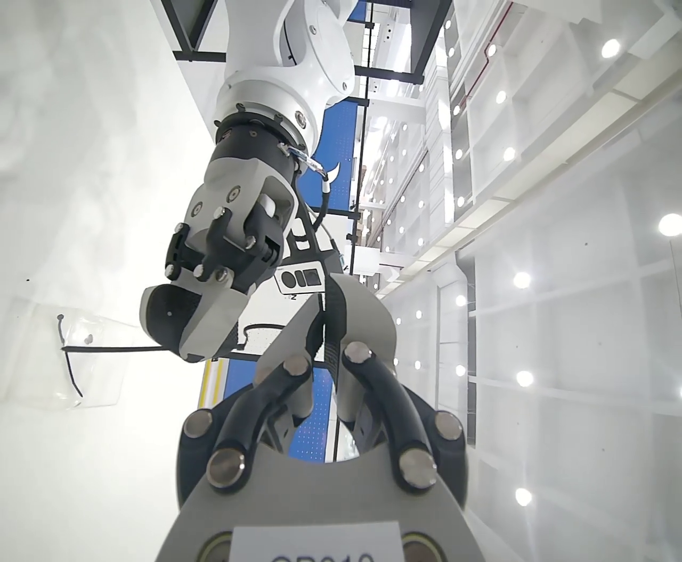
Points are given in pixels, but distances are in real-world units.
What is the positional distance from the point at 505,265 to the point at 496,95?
211.7 centimetres

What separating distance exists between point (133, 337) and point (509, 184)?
3.24m

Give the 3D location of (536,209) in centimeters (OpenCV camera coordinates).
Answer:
(210.9, -61.3, 272.7)

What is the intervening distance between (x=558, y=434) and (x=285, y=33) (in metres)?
3.35

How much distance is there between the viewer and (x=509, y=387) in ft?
9.15

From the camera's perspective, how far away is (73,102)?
22.2 centimetres

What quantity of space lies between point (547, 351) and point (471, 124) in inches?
116.86

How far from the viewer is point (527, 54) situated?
8.890 ft

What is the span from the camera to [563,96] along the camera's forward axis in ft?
7.77

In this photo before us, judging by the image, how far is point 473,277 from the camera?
3.52m

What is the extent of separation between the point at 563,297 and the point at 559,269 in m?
0.27

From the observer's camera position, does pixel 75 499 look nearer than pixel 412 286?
Yes

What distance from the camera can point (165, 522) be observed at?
1.729ft

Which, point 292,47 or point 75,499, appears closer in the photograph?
point 292,47

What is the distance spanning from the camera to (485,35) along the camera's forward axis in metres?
3.03

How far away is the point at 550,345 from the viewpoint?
2421 mm

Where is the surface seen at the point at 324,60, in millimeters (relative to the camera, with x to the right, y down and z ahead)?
(-10, -156, 195)

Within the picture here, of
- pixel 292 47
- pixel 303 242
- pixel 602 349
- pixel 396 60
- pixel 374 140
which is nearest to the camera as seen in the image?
pixel 292 47

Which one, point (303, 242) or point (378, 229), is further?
point (378, 229)

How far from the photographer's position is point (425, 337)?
4.36m

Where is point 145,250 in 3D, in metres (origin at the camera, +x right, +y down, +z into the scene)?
(-0.277, -0.024, 0.372)

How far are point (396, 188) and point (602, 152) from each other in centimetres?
280.9

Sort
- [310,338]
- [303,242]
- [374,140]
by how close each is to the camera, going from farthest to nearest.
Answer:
1. [374,140]
2. [303,242]
3. [310,338]
